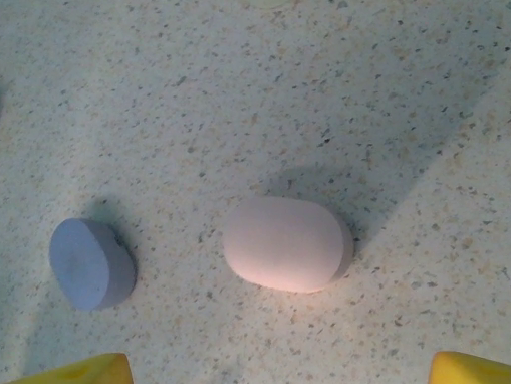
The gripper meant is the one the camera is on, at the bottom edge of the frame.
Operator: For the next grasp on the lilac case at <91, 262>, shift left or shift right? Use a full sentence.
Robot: To center on the lilac case at <91, 262>, the arm must translate left.
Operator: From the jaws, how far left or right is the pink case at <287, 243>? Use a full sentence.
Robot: The horizontal offset in the image from the tool tip to the pink case at <287, 243> is 4 mm right.
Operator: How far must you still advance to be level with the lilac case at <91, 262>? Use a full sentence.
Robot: The forward distance from the fingertips along the tool axis to the lilac case at <91, 262> is 121 mm.
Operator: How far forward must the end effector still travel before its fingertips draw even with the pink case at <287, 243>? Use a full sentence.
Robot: The pink case at <287, 243> lies ahead of the gripper tips, along the gripper axis, by 81 mm.
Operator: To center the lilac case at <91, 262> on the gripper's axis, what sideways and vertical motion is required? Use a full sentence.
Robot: Aligning the claw with the lilac case at <91, 262> in the gripper frame takes 104 mm left and 44 mm down.
